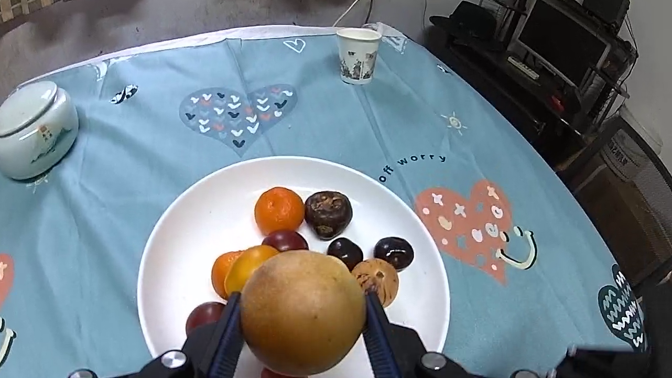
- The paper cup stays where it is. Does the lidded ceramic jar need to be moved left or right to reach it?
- Right
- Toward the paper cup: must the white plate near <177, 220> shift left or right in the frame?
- Right
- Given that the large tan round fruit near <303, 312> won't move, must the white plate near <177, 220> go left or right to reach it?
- Right
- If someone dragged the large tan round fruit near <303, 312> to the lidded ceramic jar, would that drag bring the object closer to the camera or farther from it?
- Farther
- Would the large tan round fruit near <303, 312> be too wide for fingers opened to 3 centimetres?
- Yes
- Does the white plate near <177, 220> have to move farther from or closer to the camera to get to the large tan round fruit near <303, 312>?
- Closer
